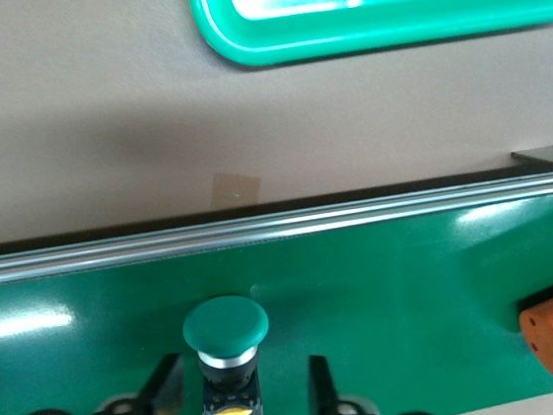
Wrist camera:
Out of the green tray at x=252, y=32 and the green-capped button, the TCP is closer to the green-capped button.
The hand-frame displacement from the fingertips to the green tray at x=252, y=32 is 0.1 cm to the right, 16.1 cm up and 5.0 cm forward.
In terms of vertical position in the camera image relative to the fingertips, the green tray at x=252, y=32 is further up.
